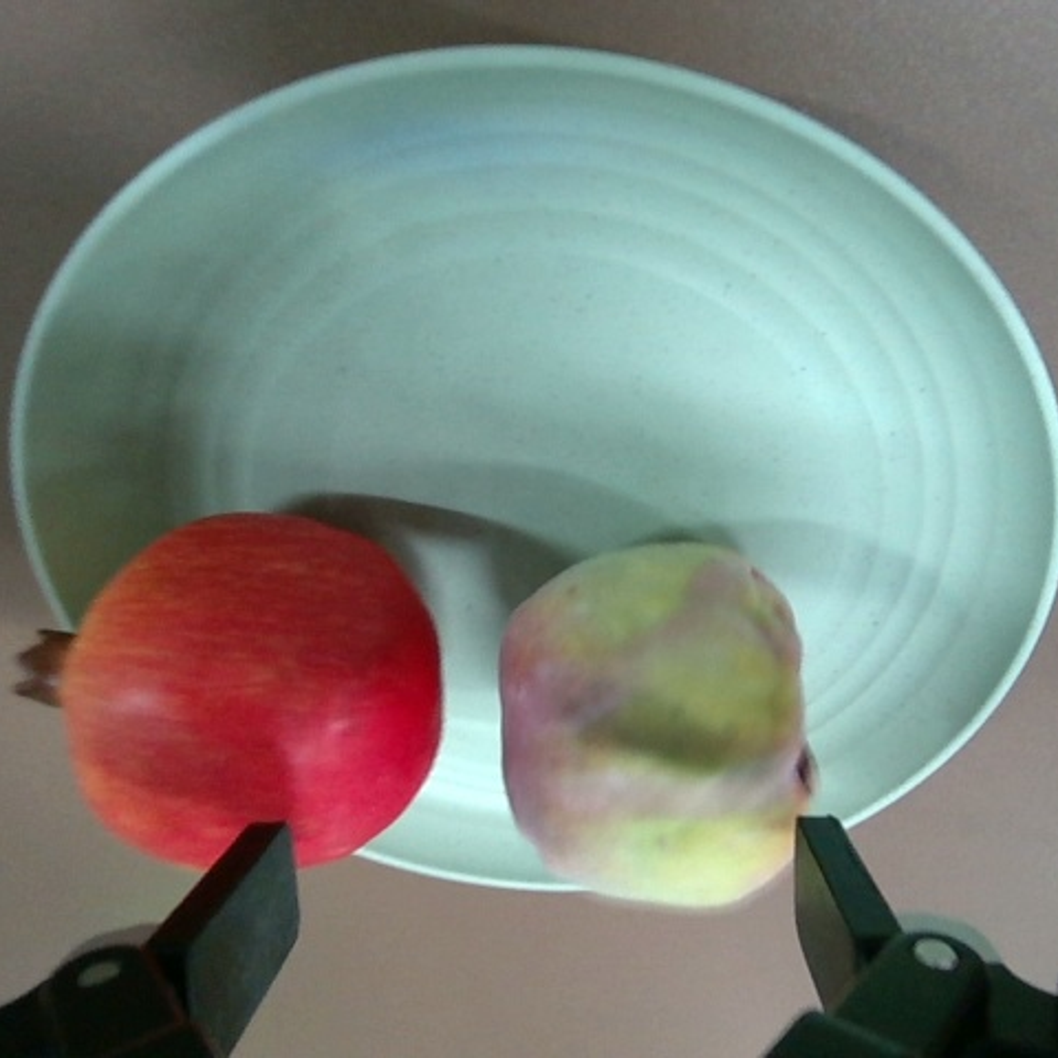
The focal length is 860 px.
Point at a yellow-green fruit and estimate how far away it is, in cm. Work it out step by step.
Pixel: (649, 662)
Endpoints: (648, 544), (660, 903)
Size in the image = √((660 - 648)² + (903 - 544)²) = 359 px
True size ≈ 7.2 cm
Distance = focal length × true size / size in the image = 860 × 7.2 / 359 = 17.2 cm
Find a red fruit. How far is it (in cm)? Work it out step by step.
Pixel: (252, 673)
Endpoints: (79, 784), (425, 608)
Size in the image = √((425 - 79)² + (784 - 608)²) = 388 px
True size ≈ 7.4 cm
Distance = focal length × true size / size in the image = 860 × 7.4 / 388 = 16.4 cm
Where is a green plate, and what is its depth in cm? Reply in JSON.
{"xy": [505, 309], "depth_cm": 17.0}
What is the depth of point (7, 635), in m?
0.234
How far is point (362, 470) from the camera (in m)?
0.193
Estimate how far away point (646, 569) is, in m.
0.176
